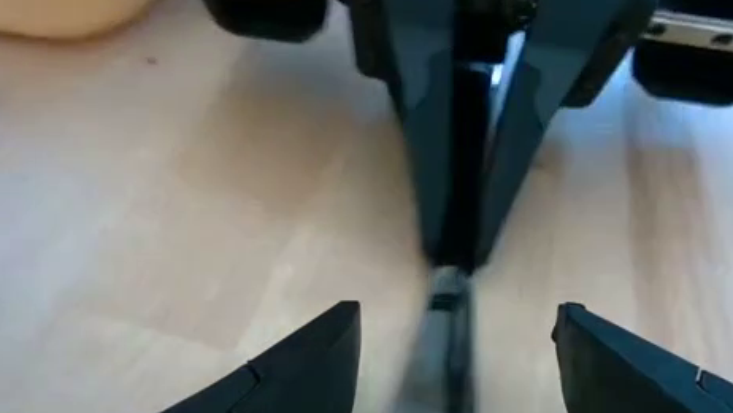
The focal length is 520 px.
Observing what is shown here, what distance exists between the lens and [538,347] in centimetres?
12.2

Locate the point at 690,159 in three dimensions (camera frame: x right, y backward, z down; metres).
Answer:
(0.112, -0.169, -0.016)

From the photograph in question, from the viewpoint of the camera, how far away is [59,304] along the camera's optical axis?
0.131 metres

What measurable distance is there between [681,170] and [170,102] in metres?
0.176

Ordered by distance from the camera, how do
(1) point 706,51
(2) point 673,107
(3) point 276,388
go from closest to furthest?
(3) point 276,388 < (1) point 706,51 < (2) point 673,107

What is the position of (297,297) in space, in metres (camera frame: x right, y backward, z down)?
(-0.017, -0.132, 0.023)

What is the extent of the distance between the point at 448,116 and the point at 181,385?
0.296ft

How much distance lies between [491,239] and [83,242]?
0.360ft

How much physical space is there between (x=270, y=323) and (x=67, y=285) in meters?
0.053

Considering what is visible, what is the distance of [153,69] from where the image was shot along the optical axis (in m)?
0.196

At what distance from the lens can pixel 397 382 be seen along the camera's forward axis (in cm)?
11.7

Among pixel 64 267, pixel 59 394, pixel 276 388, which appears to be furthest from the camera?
pixel 64 267

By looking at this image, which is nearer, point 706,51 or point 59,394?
point 59,394

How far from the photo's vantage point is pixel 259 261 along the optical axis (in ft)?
0.457

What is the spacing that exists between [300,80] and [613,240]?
122 millimetres

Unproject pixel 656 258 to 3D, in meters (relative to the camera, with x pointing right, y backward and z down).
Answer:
(0.084, -0.141, 0.015)

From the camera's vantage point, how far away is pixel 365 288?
0.439 feet

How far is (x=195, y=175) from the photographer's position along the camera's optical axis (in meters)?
0.161

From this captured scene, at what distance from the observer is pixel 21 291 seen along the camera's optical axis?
0.133m

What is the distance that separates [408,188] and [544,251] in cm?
4.5

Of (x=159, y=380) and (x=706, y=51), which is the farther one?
(x=706, y=51)

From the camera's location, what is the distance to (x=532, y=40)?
13.4 centimetres

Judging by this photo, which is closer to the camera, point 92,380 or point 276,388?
point 276,388
